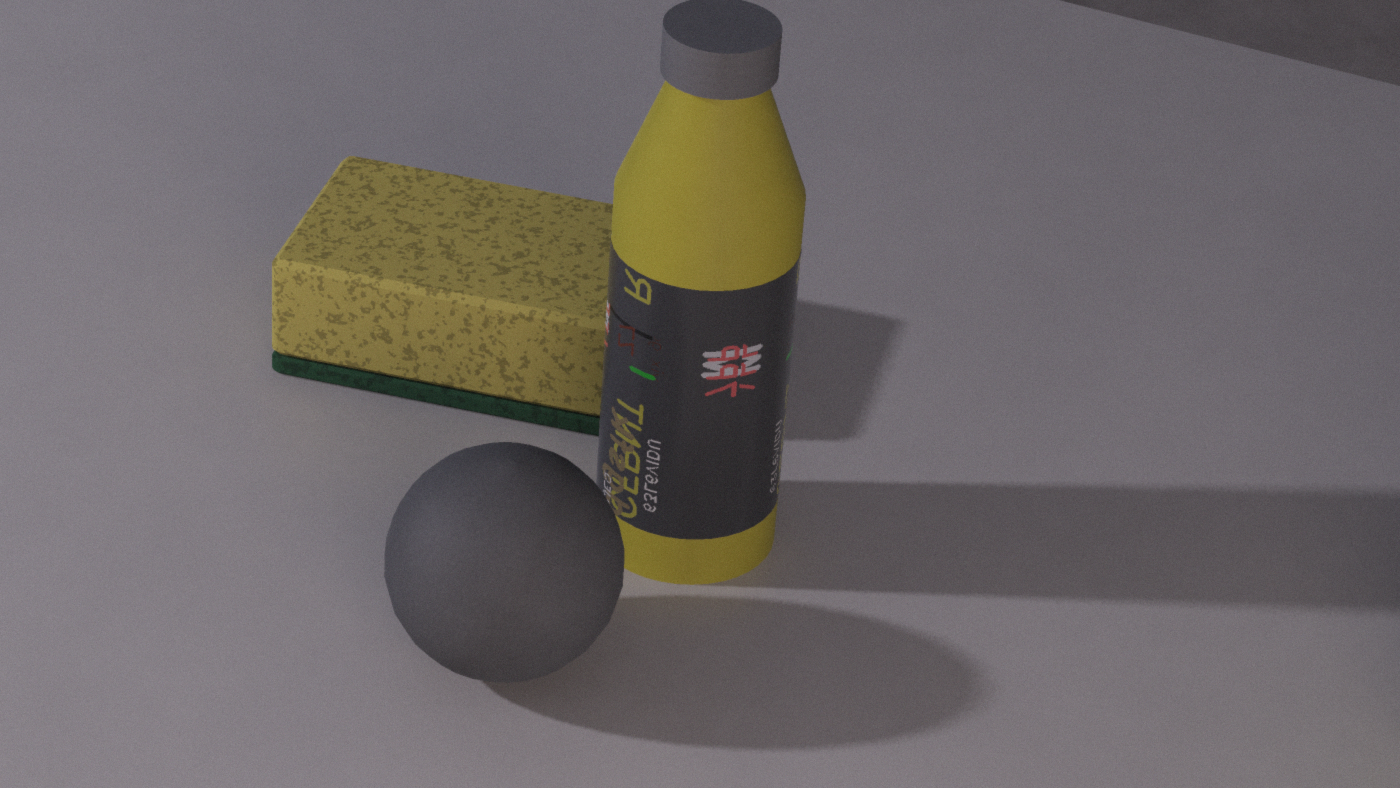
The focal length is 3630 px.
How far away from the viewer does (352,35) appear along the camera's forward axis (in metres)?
1.218

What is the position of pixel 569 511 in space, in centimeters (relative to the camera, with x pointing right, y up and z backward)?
(-3.2, -2.9, -90.2)

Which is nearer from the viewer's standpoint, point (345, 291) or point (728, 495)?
point (728, 495)

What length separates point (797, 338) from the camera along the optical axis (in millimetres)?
1078

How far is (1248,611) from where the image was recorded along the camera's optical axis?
97.8 centimetres

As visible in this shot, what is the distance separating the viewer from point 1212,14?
3290 mm

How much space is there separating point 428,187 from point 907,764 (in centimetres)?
25.1

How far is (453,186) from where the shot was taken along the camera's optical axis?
41.88 inches

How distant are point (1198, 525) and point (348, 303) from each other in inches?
9.70

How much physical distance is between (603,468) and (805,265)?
16.5 cm

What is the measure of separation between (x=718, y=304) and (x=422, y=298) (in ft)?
0.409

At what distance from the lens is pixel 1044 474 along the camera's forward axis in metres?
1.027

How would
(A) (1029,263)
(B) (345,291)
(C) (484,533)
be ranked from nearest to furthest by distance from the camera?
(C) (484,533) < (B) (345,291) < (A) (1029,263)

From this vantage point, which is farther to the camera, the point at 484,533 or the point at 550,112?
the point at 550,112

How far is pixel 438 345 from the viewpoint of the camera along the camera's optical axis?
102.4cm

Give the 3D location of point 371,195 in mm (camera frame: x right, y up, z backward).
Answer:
(-96, 58, -1056)

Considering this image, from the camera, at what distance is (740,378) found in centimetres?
93.8
